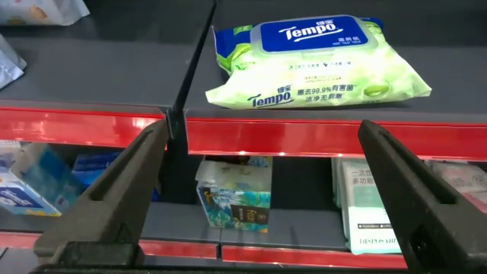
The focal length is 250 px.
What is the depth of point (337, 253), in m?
0.55
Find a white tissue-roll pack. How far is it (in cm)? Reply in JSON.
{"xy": [59, 12], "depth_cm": 36.8}
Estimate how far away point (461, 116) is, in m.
0.24
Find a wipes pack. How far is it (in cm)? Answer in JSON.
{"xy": [322, 61], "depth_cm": 21.8}
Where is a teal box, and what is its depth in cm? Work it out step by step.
Position in the image: (233, 185)
Edges: (198, 195), (270, 195)
Size in the image = 270 − 198 = 72 px
Real size ≈ 13.4 cm
Depth = focal length × real size ÷ size in the image = 250 × 13.4 ÷ 72 = 46.5 cm
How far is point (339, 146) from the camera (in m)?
0.24
